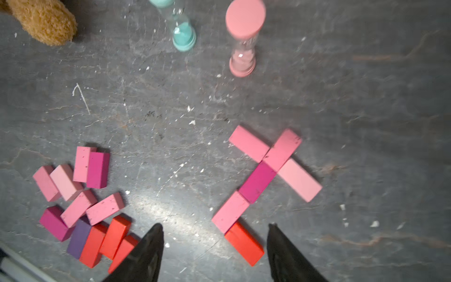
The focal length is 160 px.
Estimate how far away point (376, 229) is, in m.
0.225
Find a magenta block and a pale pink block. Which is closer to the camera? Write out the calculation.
Magenta block: pixel (99, 159), depth ≈ 28.2 cm
Pale pink block: pixel (298, 178), depth ≈ 23.1 cm
Compare the depths: 23.1 < 28.2
Closer: pale pink block
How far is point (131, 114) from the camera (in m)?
0.293
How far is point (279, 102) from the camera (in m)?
0.254
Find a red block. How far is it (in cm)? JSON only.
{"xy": [119, 226], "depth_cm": 26.6}
